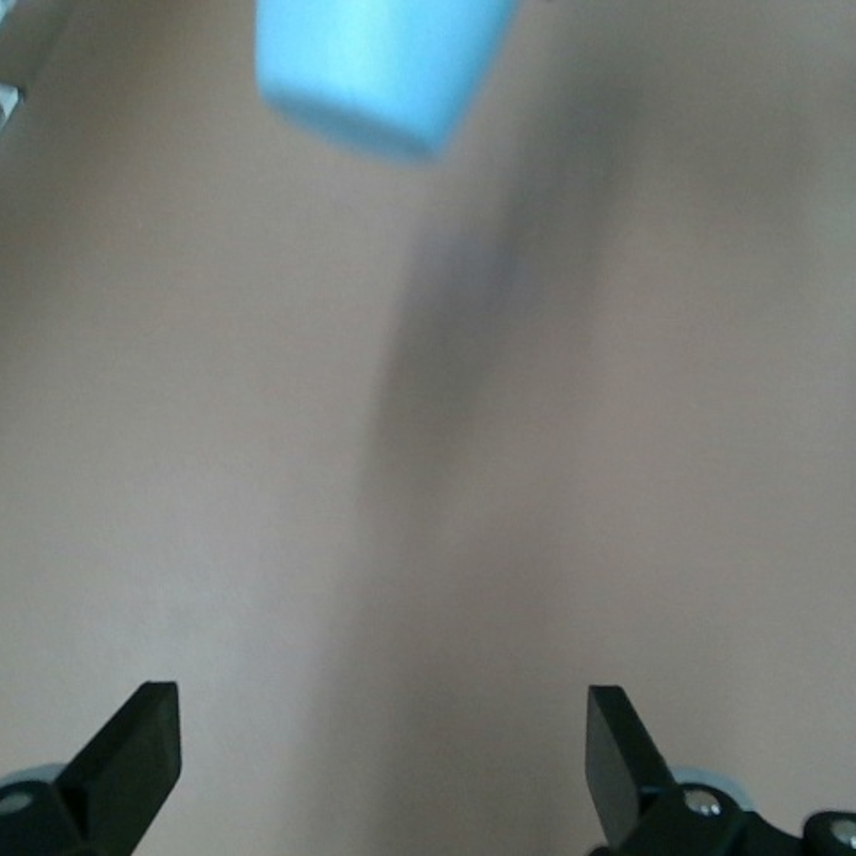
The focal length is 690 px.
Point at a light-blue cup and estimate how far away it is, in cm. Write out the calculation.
Location: (382, 75)
Opposite edges: (257, 80), (482, 80)
Size in the image = 482 - 257 = 225 px
Physical size ≈ 7.2 cm
Distance from the camera = focal length · physical size / size in the image = 690 · 7.2 / 225 = 22.1 cm
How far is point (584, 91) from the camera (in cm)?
67.2
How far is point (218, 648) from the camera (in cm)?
46.0
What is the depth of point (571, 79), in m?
0.674
